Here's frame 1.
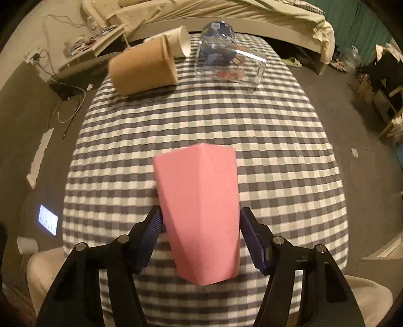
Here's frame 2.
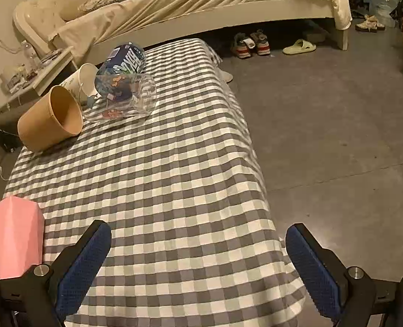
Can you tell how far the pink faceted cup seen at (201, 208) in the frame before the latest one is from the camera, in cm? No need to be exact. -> 9
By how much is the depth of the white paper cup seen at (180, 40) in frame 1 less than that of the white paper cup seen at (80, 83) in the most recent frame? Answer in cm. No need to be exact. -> 13
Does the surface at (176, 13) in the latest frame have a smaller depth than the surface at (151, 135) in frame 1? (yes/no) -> no
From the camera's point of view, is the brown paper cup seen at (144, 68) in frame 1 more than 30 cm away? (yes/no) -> no
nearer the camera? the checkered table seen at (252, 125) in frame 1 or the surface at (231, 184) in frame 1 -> surface at (231, 184) in frame 1
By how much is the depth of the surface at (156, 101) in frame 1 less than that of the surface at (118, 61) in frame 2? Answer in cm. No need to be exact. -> 11
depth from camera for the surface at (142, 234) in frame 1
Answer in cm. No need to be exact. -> 8
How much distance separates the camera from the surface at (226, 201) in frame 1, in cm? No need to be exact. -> 10
